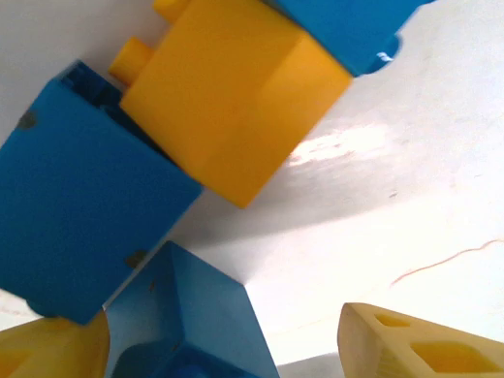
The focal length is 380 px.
Q1. To crop the blue plastic brick located at (75, 199) out of the photo while keeping the yellow lego located at (236, 84), which edge should you trim from: top or bottom?
A) top
B) bottom
A1. B)

Q2. Would the left-right distance between the blue plastic brick located at (75, 199) and the yellow lego located at (236, 84) start shrinking if the blue plastic brick located at (75, 199) rolled toward the left of the picture?
A) no
B) yes
A2. A)

Q3. The blue plastic brick located at (75, 199) should sit in the middle of the final image. Trimming is not allowed, only adding canvas: which side, right or left?
A) right
B) left
A3. B)

Q4. Picture a shutter sliding down over the image from the top. Which gets covered first: the blue plastic brick located at (75, 199) or the yellow lego located at (236, 84)?
A) the blue plastic brick
B) the yellow lego
A4. B)

